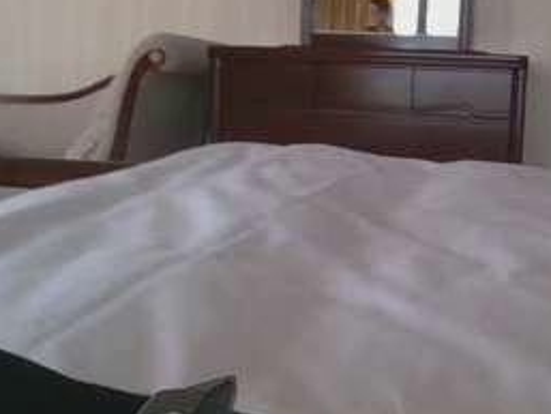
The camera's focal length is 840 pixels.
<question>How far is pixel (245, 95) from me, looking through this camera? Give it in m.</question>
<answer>3.152</answer>
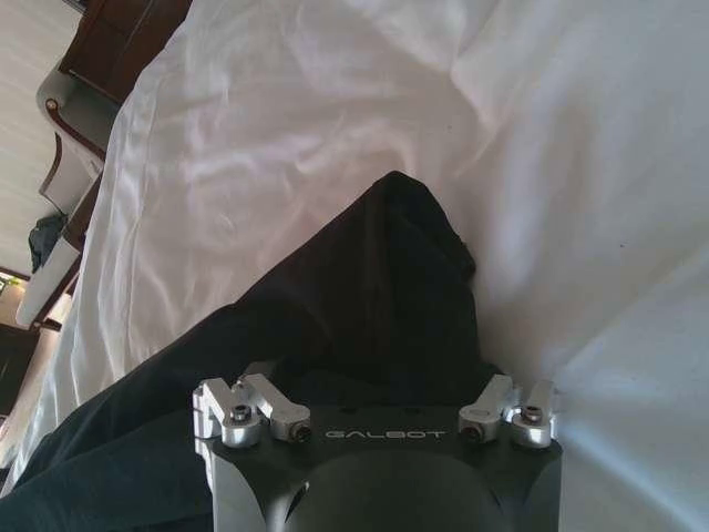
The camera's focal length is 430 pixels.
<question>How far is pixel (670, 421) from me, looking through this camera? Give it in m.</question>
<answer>0.126</answer>
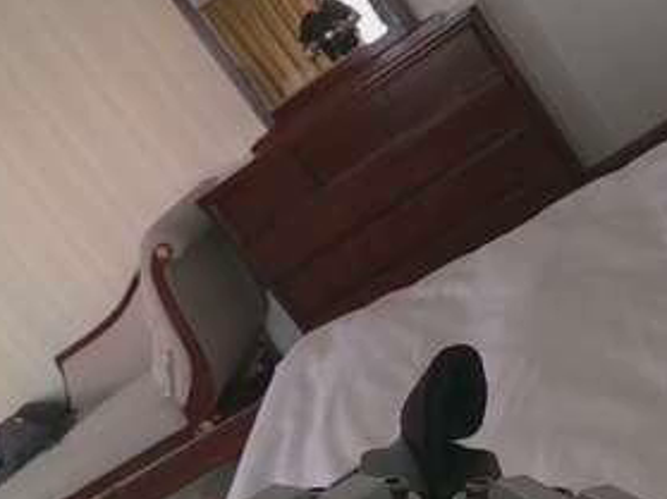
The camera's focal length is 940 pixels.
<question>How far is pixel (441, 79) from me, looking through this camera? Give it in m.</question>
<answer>3.030</answer>
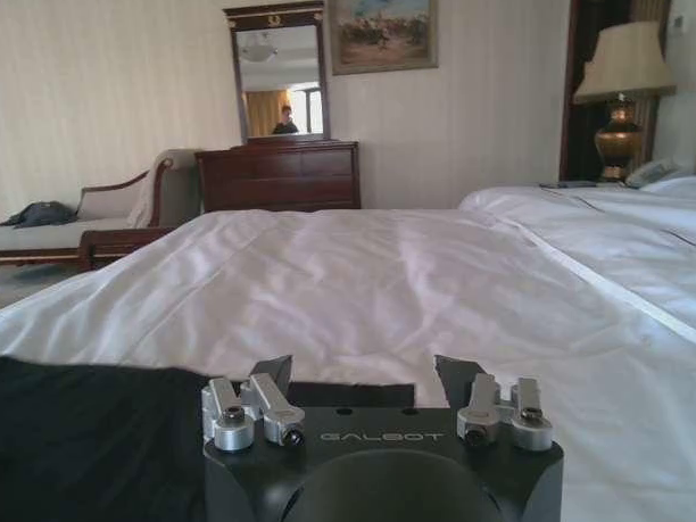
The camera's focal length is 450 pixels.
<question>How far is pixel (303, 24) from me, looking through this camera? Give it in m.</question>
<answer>3.319</answer>
